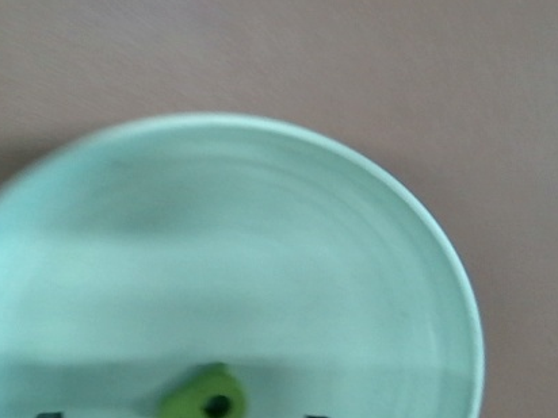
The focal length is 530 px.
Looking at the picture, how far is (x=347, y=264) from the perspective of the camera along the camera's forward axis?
0.655ft

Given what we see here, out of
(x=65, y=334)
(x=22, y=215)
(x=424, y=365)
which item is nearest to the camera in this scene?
(x=22, y=215)

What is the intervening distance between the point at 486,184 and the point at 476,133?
0.021 metres

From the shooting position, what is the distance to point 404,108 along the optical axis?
7.91 inches

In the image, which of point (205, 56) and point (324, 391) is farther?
point (324, 391)

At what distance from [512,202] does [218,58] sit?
0.415ft

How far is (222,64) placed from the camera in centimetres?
18.5

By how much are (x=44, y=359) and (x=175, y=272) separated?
0.192ft

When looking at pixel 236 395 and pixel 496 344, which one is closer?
pixel 236 395

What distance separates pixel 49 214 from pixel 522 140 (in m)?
0.176

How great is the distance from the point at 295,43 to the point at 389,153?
53 millimetres

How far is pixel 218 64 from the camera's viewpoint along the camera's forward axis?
185mm

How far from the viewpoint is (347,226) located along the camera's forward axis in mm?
194

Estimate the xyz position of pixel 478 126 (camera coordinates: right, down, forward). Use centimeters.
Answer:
(7.4, -3.1, 20.8)

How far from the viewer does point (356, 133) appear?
19.9cm

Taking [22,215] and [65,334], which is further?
[65,334]

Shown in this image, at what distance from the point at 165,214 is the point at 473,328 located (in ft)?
0.383

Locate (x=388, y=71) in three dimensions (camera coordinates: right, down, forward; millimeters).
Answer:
(39, -49, 198)

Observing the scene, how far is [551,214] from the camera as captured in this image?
0.220m

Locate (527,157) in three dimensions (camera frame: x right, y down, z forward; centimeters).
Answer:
(9.5, -1.9, 21.4)

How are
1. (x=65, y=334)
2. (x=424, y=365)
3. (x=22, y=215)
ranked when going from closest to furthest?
(x=22, y=215), (x=65, y=334), (x=424, y=365)

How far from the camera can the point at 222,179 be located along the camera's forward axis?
0.183m

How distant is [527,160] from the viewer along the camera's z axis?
214 mm
